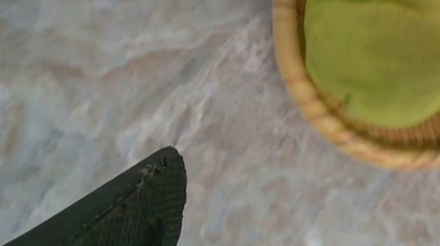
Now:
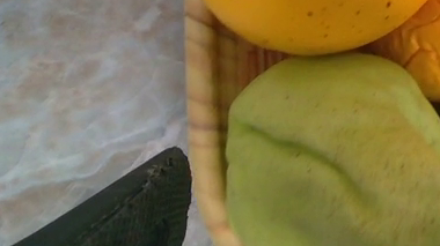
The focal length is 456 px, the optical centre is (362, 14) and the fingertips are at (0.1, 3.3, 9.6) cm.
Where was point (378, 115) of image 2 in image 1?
out of view
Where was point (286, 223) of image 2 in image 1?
[357, 48]
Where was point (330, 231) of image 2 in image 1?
[397, 29]
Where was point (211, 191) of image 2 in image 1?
[291, 51]
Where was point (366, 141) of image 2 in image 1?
out of view
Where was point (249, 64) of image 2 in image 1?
out of view
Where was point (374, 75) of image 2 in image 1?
out of view
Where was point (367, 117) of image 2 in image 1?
out of view
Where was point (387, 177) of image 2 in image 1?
out of view
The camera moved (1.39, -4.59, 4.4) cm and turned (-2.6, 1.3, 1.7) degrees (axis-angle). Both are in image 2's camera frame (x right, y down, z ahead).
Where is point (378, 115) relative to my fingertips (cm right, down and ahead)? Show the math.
Match in image 1: out of view, so can't triangulate
Depth ≈ 10.7 cm
Right of the camera = (x − centre x) × depth ÷ focal length = (378 − 362) × 10.7 ÷ 456 = 0.4 cm
Down from the camera = (y − centre y) × depth ÷ focal length = (115 − 14) × 10.7 ÷ 456 = 2.4 cm
Offset = (right, down, depth) − fingertips = (0.4, 2.4, 10.7) − (0.1, 3.3, 9.6) = (0.3, -0.9, 1.1) cm
Between the fingers? maybe
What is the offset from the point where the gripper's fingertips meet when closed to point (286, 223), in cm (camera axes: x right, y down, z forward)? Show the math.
Match in image 1: (357, 48)
Lens distortion: small
Without the rotation = (357, 48) rotated by (2.6, -1.3, -1.7) degrees = (347, 28)
Disparity in y = 28 − 223 = -195 px
Pixels from centre = 28 − 14 = 14 px
Depth = (focal length × move down − pixels from centre × move ahead) ÷ disparity = (456 × (-4.59) − 14 × 4.4) ÷ (-195) = (-2093.04 − 61.6) ÷ (-195) = -2154.64 ÷ (-195) = 11.0 cm
Right of the camera = (x − centre x) × depth ÷ focal length = (286 − 362) × 11.0 ÷ 456 = -1.8 cm
Down from the camera = (y − centre y) × depth ÷ focal length = (223 − 14) × 11.0 ÷ 456 = 5.0 cm
Offset = (right, down, depth) − fingertips = (-1.8, 5.0, 11.0) − (0.1, 3.3, 9.6) = (-1.9, 1.7, 1.4) cm
Between the fingers? no
